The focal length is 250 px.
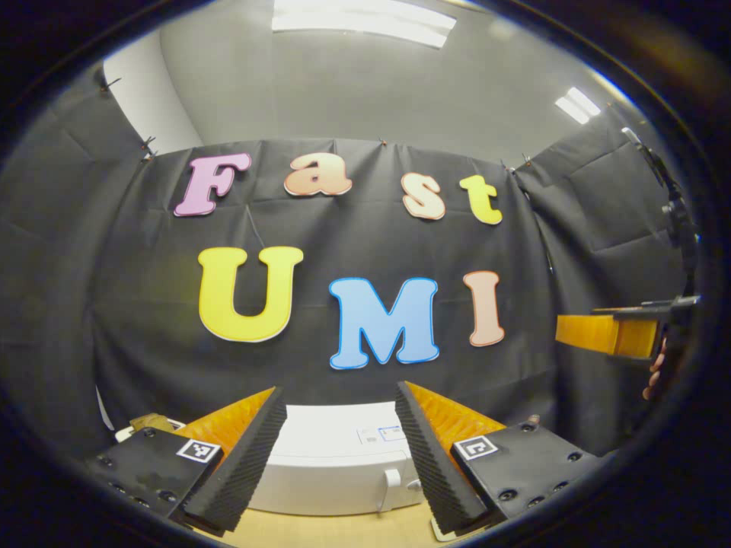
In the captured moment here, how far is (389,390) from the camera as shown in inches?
26.89

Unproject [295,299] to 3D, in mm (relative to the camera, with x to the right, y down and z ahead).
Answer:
(-209, 87, 707)

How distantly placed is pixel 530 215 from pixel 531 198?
0.14 metres

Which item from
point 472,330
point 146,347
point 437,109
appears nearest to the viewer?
point 146,347

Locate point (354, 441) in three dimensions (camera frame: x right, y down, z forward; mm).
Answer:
(-9, 359, 356)

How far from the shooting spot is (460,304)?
2.709 feet

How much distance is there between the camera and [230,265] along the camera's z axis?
67.1 centimetres

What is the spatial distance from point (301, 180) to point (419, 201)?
18.80 inches

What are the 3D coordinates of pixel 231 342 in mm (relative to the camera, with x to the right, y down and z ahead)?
(-389, 230, 607)

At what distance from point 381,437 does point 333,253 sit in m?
0.61

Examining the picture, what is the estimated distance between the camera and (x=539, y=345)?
791 millimetres

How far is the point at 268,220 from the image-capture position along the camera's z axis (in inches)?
30.26

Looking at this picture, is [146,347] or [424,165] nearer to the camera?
[146,347]

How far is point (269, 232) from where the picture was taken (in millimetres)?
754

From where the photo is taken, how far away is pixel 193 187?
2.420ft

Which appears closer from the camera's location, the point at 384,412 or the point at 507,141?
the point at 384,412

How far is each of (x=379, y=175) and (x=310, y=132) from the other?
161.8 cm

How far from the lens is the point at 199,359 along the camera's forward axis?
0.56 m

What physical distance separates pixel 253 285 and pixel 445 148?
7.819 feet

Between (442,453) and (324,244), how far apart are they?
0.76m

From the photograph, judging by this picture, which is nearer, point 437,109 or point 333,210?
point 333,210

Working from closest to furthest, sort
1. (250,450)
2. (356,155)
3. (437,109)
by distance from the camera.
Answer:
(250,450), (356,155), (437,109)

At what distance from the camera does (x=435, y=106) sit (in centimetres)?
162.5
